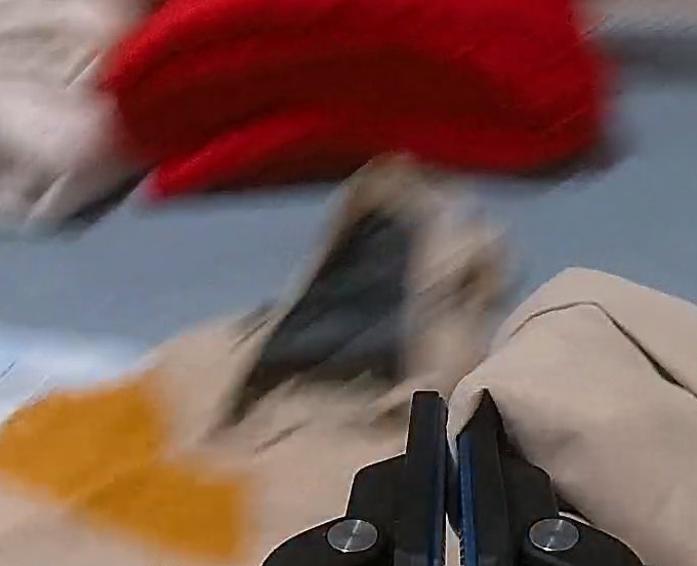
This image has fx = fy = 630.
Q1. What's the depth to the spot at pixel (216, 490)?
A1. Approximately 38.6 cm.

Q2. The spot at pixel (433, 288) or the spot at pixel (436, 163), which one's closer?
A2. The closer one is the spot at pixel (433, 288).

Q3. Depth estimate for the spot at pixel (520, 121), please.
A3. Around 58.2 cm.

Q4. Could you check if the spot at pixel (475, 83) is closer to the camera than 30 cm? Write 1 for yes and 0 for no.
A4. 0

